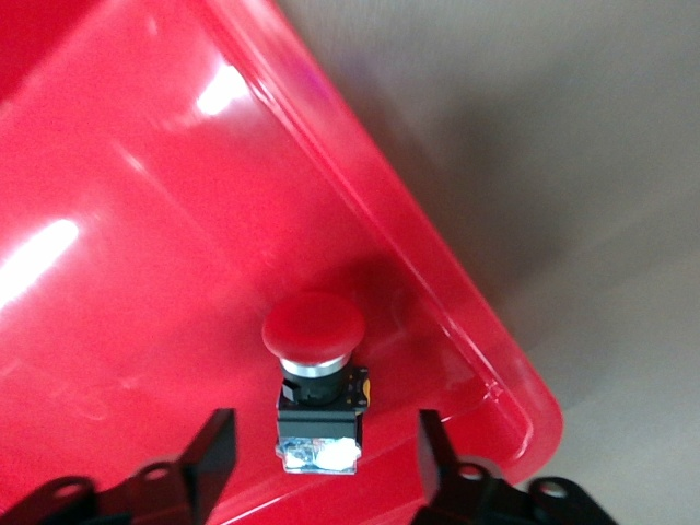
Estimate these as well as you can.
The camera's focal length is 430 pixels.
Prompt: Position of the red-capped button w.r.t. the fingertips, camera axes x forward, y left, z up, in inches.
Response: -0.2, 0.2, 1.6

